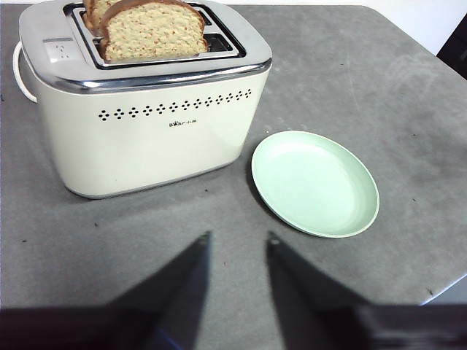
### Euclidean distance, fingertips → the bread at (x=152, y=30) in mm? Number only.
265

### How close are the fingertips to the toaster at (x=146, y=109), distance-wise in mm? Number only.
227

